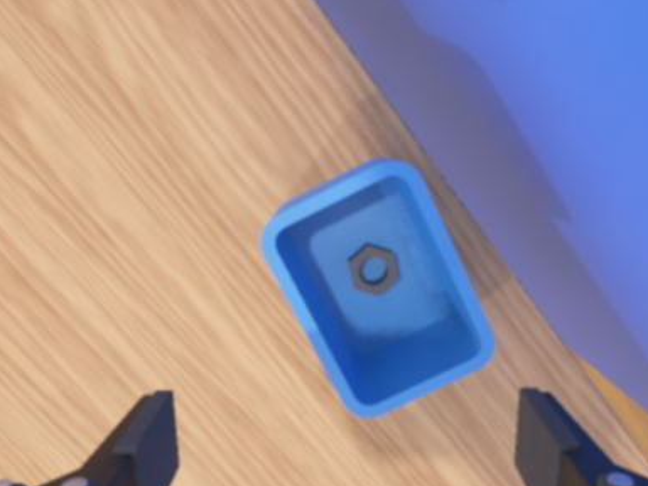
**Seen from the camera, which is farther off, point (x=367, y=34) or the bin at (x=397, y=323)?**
point (x=367, y=34)

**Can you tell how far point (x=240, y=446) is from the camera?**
42.9cm

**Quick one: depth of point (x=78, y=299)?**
41.0cm

